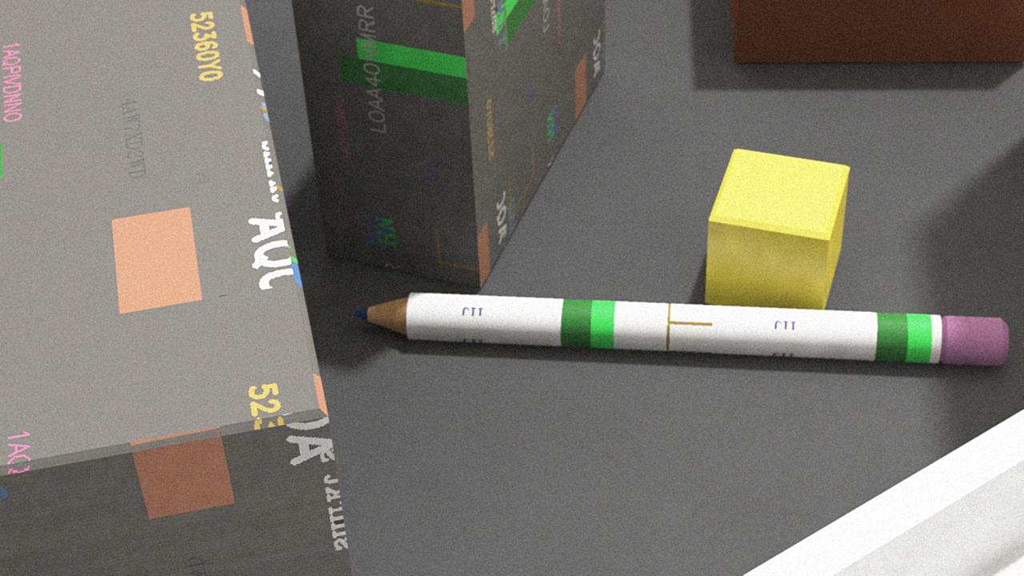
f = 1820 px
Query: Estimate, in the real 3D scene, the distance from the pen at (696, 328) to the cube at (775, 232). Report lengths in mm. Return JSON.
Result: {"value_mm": 21}
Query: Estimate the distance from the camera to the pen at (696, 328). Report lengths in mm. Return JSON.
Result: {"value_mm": 309}
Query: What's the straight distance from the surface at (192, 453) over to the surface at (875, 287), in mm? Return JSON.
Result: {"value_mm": 157}
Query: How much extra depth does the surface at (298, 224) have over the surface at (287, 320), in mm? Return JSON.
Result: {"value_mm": 126}
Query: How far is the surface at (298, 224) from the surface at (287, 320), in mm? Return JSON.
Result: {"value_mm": 128}
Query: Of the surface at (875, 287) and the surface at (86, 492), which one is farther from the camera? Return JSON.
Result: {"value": "surface at (875, 287)"}
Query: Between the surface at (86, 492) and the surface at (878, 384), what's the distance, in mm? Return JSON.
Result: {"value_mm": 149}
